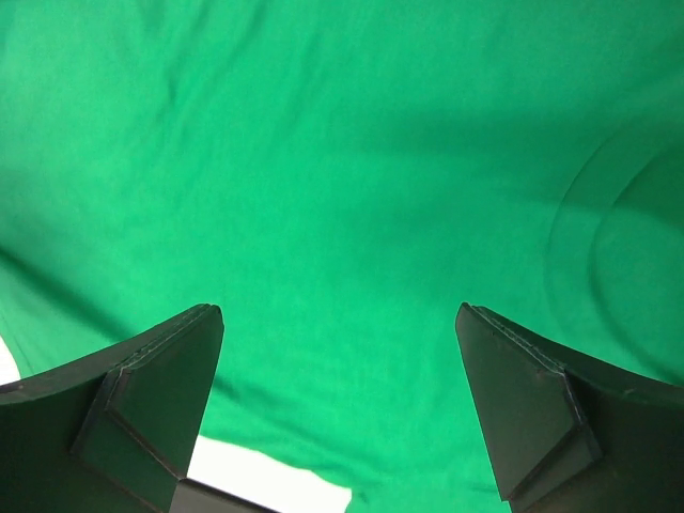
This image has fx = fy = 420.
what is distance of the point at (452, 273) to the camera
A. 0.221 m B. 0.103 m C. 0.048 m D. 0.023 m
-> A
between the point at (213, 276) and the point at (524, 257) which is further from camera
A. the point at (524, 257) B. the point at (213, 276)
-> B
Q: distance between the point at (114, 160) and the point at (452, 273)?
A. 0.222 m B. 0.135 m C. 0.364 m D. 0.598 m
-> A
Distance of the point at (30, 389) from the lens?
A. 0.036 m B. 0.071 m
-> B
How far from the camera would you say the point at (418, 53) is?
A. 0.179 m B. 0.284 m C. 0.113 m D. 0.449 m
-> A
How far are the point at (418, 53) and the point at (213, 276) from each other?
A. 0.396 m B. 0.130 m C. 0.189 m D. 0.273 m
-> C
